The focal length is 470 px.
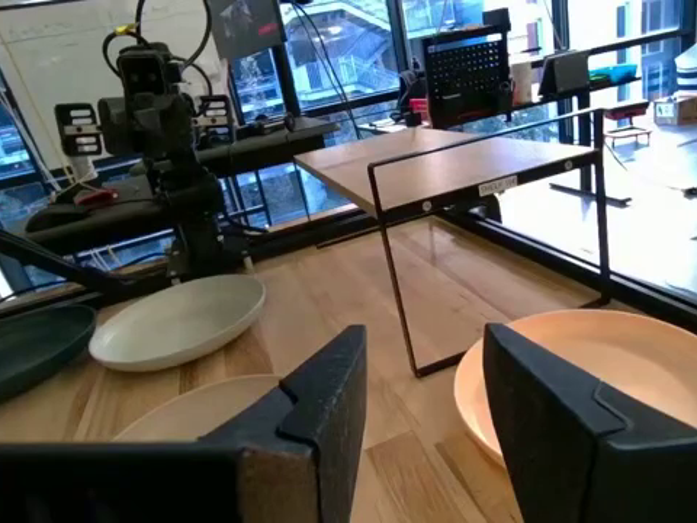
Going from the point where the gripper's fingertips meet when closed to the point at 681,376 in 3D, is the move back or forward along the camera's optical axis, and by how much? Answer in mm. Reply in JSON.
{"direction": "forward", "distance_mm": 206}

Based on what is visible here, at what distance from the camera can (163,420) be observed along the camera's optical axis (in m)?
0.398

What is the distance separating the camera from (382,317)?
50.2 centimetres

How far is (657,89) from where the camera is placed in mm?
4025

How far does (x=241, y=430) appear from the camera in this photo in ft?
0.199

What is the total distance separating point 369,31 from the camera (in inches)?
134.49

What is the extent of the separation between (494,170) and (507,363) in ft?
1.047

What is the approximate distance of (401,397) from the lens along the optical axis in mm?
376

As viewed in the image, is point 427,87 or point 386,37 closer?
point 427,87

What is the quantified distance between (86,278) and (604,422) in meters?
0.752

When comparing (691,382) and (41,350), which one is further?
(41,350)

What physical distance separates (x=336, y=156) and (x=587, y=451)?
1.964 feet

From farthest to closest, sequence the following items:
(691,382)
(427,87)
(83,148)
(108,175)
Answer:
(427,87) → (108,175) → (83,148) → (691,382)

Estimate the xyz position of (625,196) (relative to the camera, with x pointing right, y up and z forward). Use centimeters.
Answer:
(184.8, 43.2, 301.2)

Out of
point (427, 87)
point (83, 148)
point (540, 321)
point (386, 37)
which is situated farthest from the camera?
point (386, 37)

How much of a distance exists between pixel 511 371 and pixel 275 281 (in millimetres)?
598

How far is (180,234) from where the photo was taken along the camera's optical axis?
2.375 feet

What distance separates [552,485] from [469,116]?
232.7 centimetres

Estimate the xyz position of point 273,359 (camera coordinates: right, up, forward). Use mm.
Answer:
(-72, -96, 471)

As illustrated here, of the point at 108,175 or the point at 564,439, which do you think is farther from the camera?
the point at 108,175

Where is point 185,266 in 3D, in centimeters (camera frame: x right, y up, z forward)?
(-24.2, -0.8, 72.5)

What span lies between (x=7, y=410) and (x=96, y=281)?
0.242 meters

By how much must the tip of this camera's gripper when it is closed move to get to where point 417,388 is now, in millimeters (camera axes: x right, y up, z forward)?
(38, -84, 273)

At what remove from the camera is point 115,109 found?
508 millimetres

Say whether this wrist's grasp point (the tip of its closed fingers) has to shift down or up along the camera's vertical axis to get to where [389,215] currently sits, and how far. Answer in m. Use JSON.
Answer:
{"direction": "up", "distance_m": 0.052}

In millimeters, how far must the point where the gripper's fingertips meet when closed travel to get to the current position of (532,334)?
323

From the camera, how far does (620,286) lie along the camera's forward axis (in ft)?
1.386
